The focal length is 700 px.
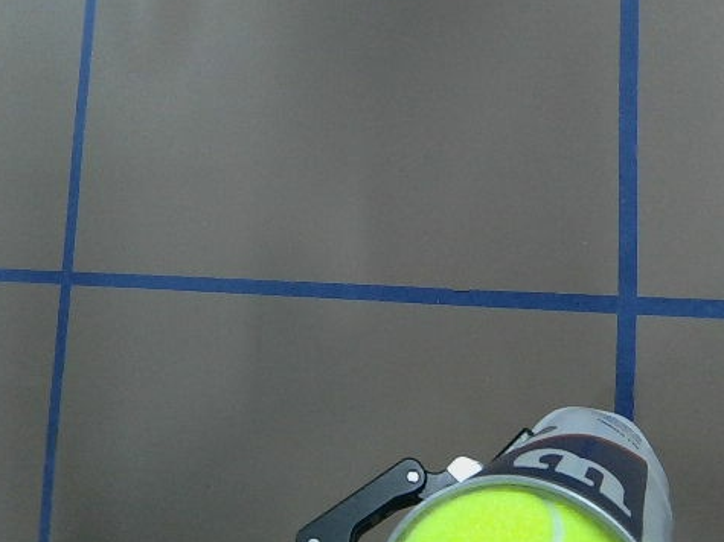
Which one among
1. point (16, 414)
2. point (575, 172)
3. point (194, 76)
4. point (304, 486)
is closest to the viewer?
point (575, 172)

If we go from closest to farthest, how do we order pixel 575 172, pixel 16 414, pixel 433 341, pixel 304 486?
pixel 575 172 → pixel 433 341 → pixel 304 486 → pixel 16 414

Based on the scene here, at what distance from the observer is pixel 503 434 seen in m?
0.402

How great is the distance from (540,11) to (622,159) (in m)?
0.102

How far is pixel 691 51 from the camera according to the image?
374 millimetres

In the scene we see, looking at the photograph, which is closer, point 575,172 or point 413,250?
point 575,172

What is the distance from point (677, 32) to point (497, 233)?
14.9cm

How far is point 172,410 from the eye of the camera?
493mm

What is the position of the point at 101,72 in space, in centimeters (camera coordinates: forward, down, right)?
(53.5, -15.0, -19.6)

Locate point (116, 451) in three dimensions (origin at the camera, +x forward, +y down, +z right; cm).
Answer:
(50.9, 12.7, -17.3)

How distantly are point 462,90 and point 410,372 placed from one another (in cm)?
17.5

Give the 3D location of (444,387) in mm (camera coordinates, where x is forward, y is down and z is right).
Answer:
(419, 69, 49)

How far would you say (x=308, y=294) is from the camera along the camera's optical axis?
18.01 inches

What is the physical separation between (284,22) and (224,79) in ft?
0.190

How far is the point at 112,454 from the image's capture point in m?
0.511

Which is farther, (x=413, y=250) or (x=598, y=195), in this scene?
(x=413, y=250)

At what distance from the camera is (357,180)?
17.65 inches

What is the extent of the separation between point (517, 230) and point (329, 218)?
122mm

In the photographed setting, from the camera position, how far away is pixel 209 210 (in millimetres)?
491

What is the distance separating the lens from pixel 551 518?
6.54 inches

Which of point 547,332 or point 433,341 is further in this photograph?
point 433,341

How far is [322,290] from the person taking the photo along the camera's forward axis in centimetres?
45.4

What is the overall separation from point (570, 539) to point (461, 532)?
0.084 feet
